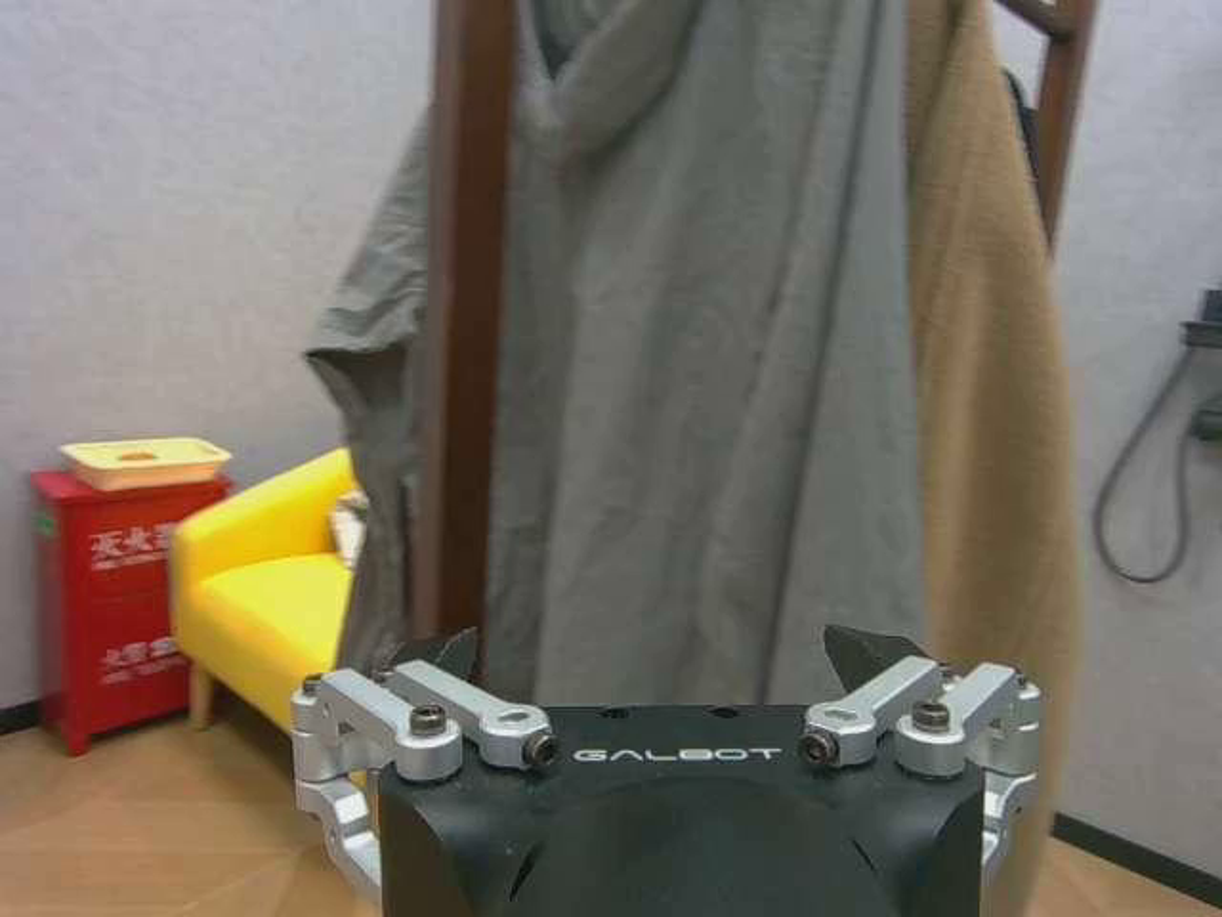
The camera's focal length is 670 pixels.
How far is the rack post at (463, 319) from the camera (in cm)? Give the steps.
True size: about 5.0 cm
Endpoints: (426, 317), (499, 321)
Apparent size = sqrt((499 - 426)^2 + (321 - 317)^2) = 73 px
Distance = focal length * true size / apparent size = 670 * 5.0 / 73 = 45.9 cm
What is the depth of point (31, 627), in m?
1.563
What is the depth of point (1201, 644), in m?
1.323
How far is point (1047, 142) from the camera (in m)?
0.853
